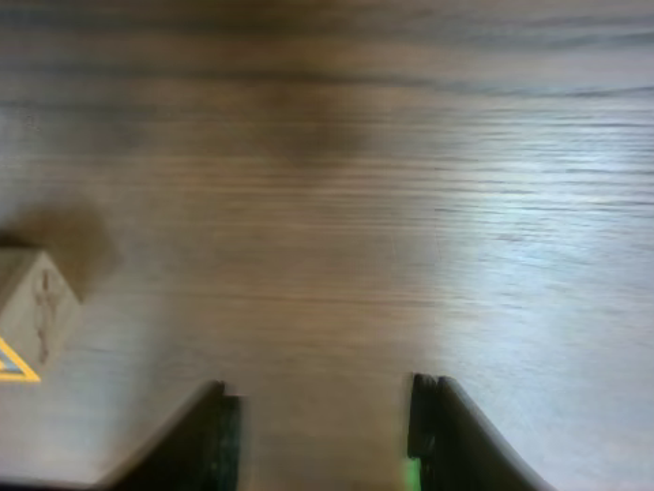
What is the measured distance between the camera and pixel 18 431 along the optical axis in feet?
0.808

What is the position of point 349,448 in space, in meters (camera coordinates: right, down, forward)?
(0.012, 0.106, 0.231)

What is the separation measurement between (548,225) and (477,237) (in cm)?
1.8

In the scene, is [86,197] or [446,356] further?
[446,356]

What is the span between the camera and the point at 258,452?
244 millimetres

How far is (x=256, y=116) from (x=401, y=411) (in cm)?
15.1

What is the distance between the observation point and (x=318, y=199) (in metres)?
0.116

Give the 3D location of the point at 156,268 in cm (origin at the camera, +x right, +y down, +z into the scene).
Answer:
(-5.5, 0.7, 13.8)

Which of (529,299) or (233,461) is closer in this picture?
(233,461)

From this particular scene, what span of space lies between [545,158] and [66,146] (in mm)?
117

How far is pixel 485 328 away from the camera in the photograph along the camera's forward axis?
0.498ft

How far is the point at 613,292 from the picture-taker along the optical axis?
0.447 ft

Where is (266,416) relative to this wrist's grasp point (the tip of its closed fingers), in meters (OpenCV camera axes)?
(-0.023, 0.048, 0.116)

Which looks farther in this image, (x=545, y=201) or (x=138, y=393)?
(x=138, y=393)

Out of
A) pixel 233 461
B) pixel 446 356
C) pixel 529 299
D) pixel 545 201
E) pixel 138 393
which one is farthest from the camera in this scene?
pixel 138 393

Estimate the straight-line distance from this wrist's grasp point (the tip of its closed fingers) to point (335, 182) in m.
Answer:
0.054

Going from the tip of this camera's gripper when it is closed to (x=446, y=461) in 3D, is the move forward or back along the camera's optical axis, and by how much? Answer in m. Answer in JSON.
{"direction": "back", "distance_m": 0.027}

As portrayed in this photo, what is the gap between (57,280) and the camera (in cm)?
14.3

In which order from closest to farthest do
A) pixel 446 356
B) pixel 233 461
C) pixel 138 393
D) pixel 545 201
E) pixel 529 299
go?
pixel 233 461 → pixel 545 201 → pixel 529 299 → pixel 446 356 → pixel 138 393

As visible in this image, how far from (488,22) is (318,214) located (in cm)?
5.9

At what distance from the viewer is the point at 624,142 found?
10.1 cm

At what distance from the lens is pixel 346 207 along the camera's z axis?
11.8 cm

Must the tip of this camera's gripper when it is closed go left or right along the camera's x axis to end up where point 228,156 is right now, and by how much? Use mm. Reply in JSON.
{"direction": "left", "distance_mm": 18}

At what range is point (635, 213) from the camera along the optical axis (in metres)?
0.115

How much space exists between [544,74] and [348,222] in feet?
0.184

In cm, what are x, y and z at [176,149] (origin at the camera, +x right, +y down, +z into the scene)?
(-3.7, -2.4, 10.7)
